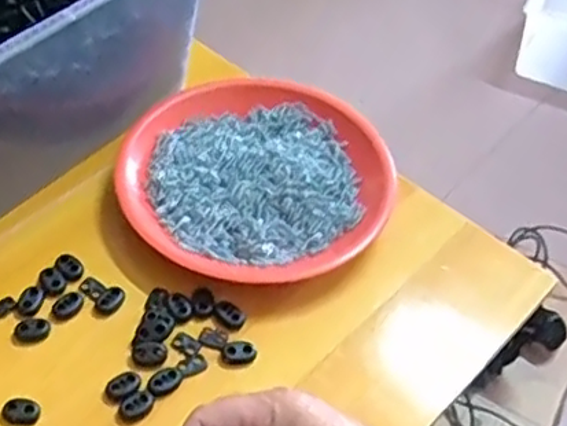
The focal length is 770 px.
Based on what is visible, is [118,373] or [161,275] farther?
[161,275]

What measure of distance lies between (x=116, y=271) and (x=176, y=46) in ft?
0.635

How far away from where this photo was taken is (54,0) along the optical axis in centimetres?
61.6

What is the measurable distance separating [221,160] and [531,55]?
1.076 m

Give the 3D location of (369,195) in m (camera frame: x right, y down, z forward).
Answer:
(0.061, -0.012, 0.547)

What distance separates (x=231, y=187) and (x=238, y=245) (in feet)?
0.156

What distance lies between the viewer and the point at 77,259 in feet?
1.690

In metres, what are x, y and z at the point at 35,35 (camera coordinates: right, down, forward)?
(-0.147, -0.105, 0.454)

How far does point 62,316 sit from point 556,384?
54.0 cm

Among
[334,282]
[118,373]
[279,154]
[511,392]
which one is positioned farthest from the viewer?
[511,392]

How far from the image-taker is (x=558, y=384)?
0.801m

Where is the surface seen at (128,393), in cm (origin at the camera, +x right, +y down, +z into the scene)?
(-9.4, 10.9, 45.5)

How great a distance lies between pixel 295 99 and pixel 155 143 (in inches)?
4.57

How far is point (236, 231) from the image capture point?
0.527 meters

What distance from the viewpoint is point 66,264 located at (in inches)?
20.10

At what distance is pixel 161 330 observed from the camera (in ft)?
1.559

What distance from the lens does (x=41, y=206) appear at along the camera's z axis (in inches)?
21.64

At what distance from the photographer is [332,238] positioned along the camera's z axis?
532mm

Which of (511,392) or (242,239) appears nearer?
(242,239)

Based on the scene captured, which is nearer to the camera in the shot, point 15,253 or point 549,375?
point 15,253

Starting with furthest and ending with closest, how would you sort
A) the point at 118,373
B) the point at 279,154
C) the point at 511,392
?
1. the point at 511,392
2. the point at 279,154
3. the point at 118,373

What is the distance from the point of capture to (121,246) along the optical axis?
0.528 m

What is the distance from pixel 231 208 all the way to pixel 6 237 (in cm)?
15.9
